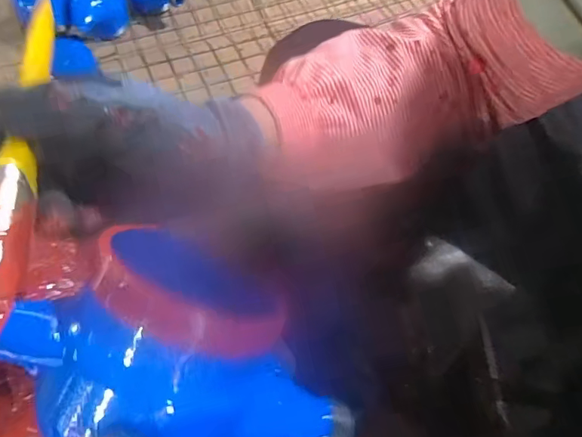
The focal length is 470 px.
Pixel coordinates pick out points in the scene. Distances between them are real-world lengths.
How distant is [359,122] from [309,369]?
47.7 centimetres

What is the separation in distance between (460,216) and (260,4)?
521 millimetres

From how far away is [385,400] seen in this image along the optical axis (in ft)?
2.210

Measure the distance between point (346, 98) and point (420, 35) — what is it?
74mm

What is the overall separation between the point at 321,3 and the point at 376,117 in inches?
21.84

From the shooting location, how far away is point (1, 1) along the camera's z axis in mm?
722

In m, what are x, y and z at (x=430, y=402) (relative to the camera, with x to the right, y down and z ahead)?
(0.189, 0.252, 0.684)

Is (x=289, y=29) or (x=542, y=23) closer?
(x=542, y=23)

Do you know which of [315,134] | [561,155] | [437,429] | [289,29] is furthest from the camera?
[289,29]

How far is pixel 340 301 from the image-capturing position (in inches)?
28.59

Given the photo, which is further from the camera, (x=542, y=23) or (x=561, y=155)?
(x=561, y=155)

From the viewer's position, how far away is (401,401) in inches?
26.66

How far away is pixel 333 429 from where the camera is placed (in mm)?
208

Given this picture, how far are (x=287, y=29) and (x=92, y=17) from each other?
0.305 m

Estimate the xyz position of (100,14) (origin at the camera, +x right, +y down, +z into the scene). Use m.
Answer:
(-0.295, -0.314, 0.677)

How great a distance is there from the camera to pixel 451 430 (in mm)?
663

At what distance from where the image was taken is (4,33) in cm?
70.2

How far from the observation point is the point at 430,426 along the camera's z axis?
2.177 feet

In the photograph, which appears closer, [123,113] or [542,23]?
[123,113]

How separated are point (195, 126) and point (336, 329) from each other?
53.7 centimetres

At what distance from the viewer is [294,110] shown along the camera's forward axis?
268mm

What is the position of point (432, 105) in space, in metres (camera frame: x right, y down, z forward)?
(0.090, -0.073, 0.308)

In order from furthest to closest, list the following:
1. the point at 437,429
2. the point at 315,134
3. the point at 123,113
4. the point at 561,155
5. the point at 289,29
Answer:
the point at 289,29
the point at 437,429
the point at 561,155
the point at 315,134
the point at 123,113
